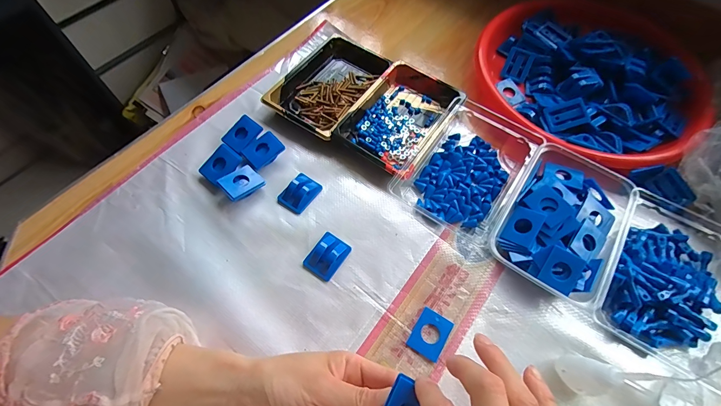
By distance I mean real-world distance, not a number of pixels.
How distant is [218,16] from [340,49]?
0.822 m

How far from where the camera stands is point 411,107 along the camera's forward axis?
46.3 cm

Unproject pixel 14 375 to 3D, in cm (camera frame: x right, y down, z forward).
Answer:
(-24.3, 12.1, 23.9)

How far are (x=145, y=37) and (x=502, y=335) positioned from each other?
1.241 meters

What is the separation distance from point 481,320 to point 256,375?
0.704ft

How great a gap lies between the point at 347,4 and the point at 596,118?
0.416m

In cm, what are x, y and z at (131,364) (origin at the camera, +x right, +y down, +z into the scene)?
(-16.6, 11.6, 24.6)

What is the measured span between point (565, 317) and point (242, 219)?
13.93 inches

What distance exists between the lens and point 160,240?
363 mm

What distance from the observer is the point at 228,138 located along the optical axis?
1.379ft

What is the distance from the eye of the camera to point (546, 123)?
43.0 cm

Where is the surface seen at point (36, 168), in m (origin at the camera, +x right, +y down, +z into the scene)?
(-1.236, -0.131, 1.298)

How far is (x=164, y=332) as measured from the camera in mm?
276

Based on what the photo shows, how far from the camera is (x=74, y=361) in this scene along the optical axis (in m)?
0.239

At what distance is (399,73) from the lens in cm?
47.8

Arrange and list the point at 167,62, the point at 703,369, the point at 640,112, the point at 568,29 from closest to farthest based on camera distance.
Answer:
1. the point at 703,369
2. the point at 640,112
3. the point at 568,29
4. the point at 167,62

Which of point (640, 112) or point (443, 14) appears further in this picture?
point (443, 14)

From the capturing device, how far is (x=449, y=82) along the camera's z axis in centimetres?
49.9

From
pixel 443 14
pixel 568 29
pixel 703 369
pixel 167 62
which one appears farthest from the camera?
pixel 167 62

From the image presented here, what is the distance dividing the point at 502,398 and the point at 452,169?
27.5cm

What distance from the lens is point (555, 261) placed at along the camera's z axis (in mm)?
332

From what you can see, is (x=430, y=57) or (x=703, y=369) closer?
(x=703, y=369)

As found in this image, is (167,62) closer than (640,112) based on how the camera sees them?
No
